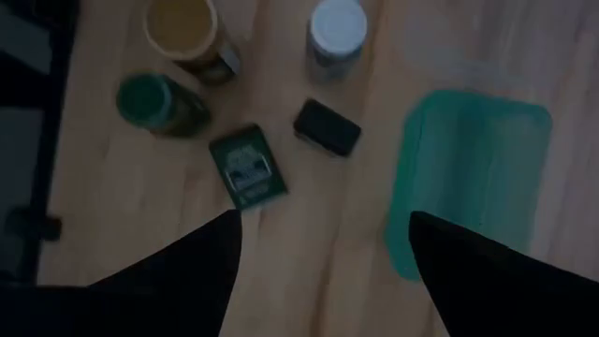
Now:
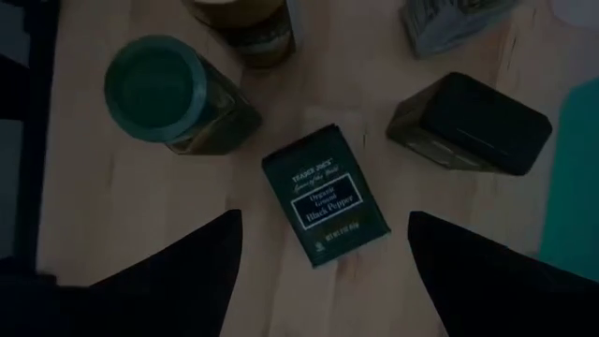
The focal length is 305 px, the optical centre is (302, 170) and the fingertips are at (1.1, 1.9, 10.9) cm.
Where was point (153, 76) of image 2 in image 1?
[143, 92]
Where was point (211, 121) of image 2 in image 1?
[174, 118]
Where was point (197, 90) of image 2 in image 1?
[166, 101]
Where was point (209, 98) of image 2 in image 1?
[172, 106]
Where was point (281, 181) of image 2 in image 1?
[220, 158]
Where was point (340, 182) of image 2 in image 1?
[257, 162]
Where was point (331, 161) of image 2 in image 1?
[252, 148]
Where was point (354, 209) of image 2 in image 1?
[265, 179]
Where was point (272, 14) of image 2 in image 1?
[215, 58]
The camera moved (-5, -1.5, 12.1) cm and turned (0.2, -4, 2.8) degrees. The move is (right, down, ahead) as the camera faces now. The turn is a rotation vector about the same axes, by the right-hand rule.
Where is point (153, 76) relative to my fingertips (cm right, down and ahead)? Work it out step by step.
In image 1: (143, 92)
Lens distortion: small
Corrected for the turn = (143, 92) rotated by (-0.2, 4, -2.8) degrees = (166, 103)
Parallax in y = 103 - 76 = 27 px
Pixels from centre = 103 - 170 = -67 px
Depth = (focal length * move down - pixels from centre * move ahead) / parallax = (305 * (-1.5) - (-67) * 12.1) / 27 = (-457.5 - (-810.7)) / 27 = 353.2 / 27 = 13.1 cm
Right of the camera = (x - centre x) * depth / focal length = (153 - 302) * 13.1 / 305 = -6.4 cm
Down from the camera = (y - centre y) * depth / focal length = (76 - 170) * 13.1 / 305 = -4.0 cm
From the fingertips = (right, down, depth) - fingertips = (-6.4, -4.0, 13.1) - (1.1, 1.9, 10.9) = (-7.5, -5.9, 2.2) cm
Would closing now pinch that exact spot? no
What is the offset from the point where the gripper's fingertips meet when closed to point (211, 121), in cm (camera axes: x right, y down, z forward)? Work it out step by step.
In image 1: (174, 118)
Lens distortion: small, but the parallax is too slight for a reliable depth
Depth by eye ≈ 14.5 cm
Right of the camera = (x - centre x) * depth / focal length = (211 - 302) * 14.5 / 305 = -4.3 cm
Down from the camera = (y - centre y) * depth / focal length = (121 - 170) * 14.5 / 305 = -2.3 cm
From the fingertips = (right, down, depth) - fingertips = (-4.3, -2.3, 14.5) - (1.1, 1.9, 10.9) = (-5.4, -4.2, 3.6) cm
Would closing now pinch that exact spot? no
